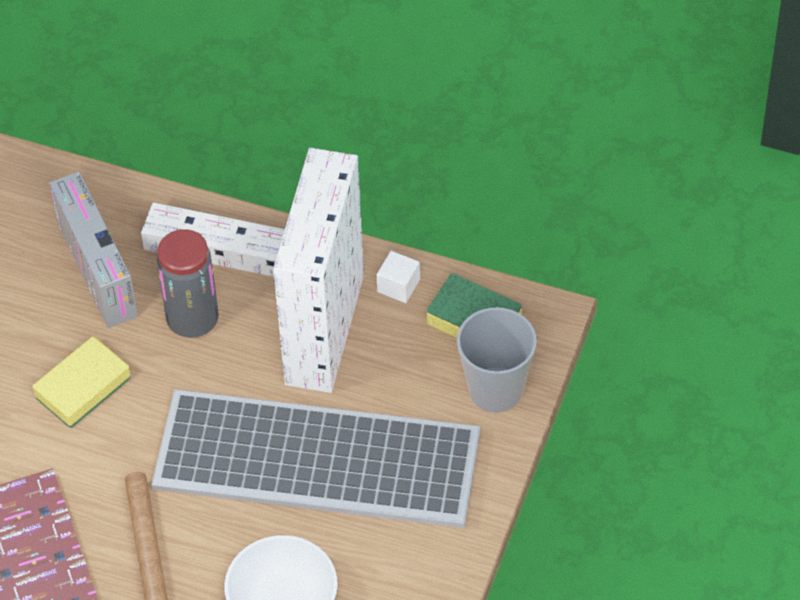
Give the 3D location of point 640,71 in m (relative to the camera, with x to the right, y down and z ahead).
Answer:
(0.389, -0.370, 4.520)

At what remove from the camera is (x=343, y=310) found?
3230 mm

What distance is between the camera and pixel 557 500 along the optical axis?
13.349 feet

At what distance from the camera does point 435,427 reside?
3.196 meters

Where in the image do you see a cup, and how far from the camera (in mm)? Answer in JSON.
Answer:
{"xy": [496, 357], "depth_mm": 3243}

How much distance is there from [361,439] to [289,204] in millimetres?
1239

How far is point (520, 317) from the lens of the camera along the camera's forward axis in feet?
10.419

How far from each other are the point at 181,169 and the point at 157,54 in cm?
24.1

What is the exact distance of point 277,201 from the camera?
438.6cm

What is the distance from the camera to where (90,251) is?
3.260 meters

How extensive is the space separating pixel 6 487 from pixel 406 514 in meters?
0.455

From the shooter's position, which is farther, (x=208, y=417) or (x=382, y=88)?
(x=382, y=88)

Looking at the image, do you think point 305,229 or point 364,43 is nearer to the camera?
point 305,229

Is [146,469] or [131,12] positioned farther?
[131,12]

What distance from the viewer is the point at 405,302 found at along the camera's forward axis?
331.4 cm

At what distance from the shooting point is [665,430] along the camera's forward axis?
13.559ft

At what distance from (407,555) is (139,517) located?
30.3cm

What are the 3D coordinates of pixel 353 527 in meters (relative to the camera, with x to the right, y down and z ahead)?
(-0.052, 0.256, 3.143)
